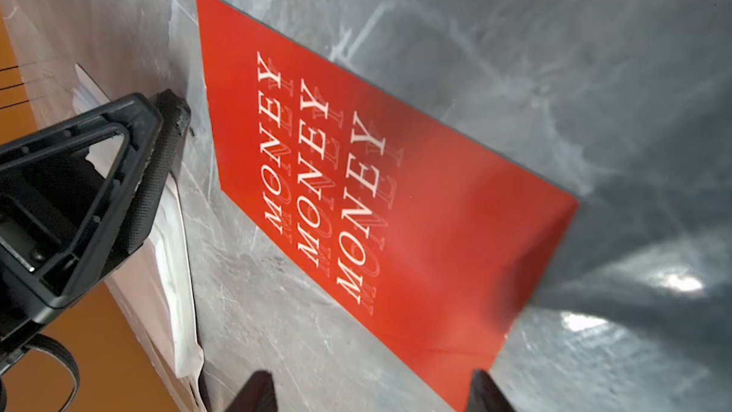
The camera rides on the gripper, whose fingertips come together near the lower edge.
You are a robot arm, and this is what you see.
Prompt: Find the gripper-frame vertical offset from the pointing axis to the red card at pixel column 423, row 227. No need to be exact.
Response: 20mm up.

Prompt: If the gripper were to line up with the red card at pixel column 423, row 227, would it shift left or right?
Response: Right.

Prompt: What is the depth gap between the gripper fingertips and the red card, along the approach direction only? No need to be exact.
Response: About 34mm.

